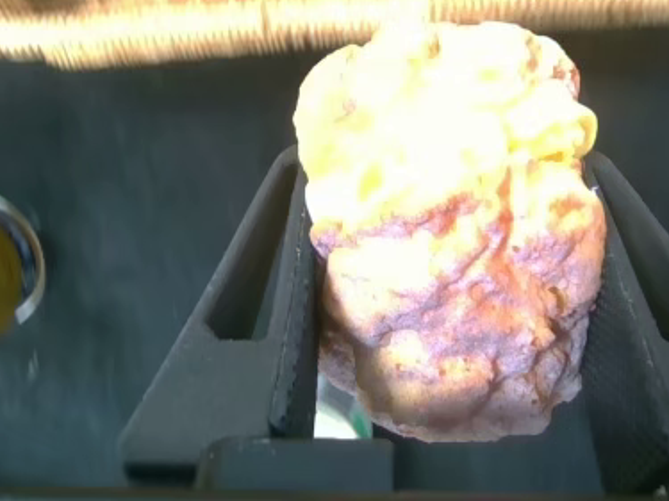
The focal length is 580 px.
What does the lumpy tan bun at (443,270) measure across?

Approximately 4.6 cm.

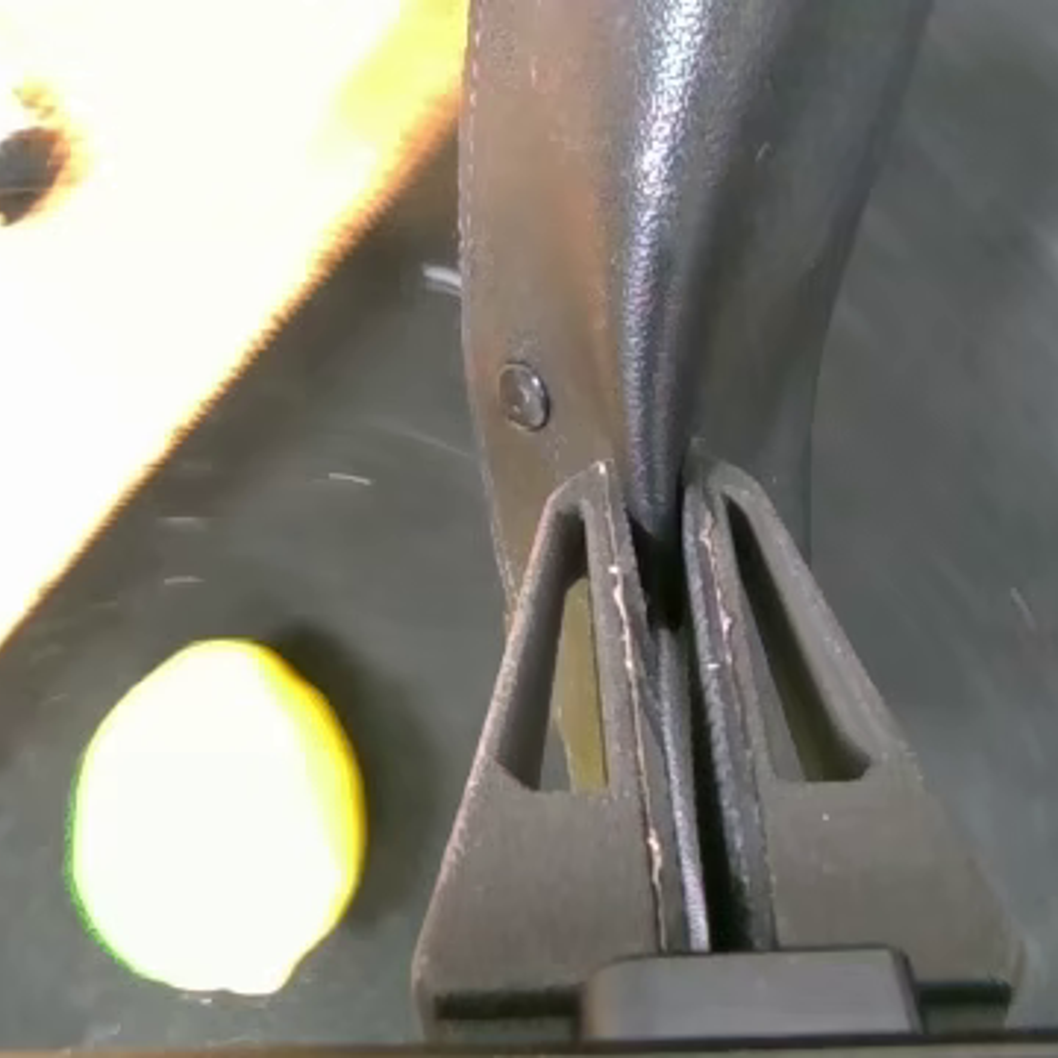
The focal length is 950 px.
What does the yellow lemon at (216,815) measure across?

Approximately 8.0 cm.

